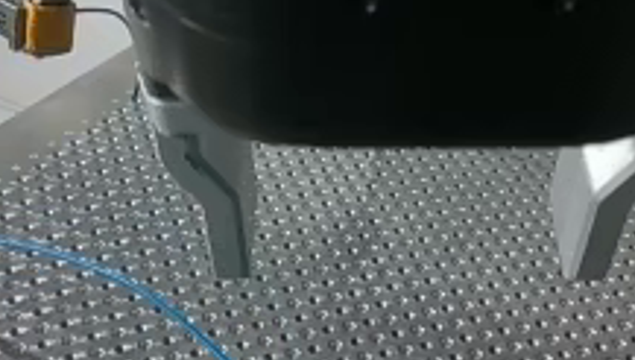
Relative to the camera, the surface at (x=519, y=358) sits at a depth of 22.1 in.
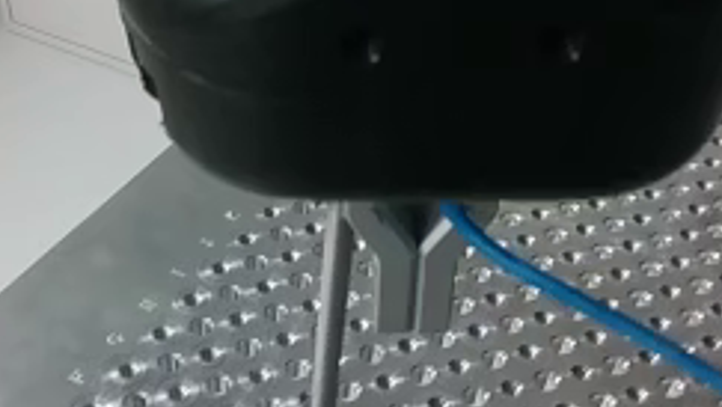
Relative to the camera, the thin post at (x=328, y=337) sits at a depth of 10.4 in.
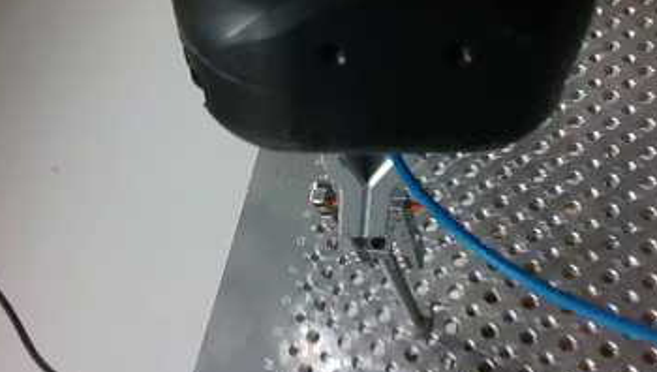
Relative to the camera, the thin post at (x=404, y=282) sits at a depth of 10.8 in.
